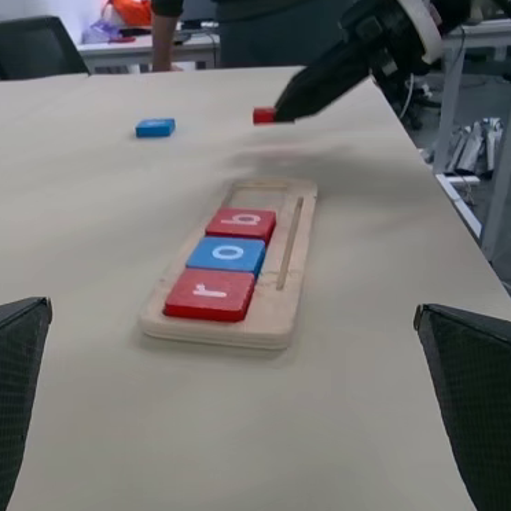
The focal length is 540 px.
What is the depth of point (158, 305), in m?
0.208
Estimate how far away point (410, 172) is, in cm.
31.6
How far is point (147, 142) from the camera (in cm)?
44.5
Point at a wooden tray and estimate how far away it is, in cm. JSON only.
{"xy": [268, 326], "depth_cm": 19.1}
